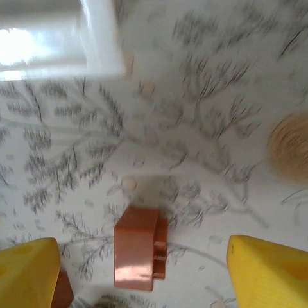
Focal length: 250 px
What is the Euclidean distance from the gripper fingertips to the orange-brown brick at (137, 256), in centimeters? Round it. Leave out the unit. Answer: 3
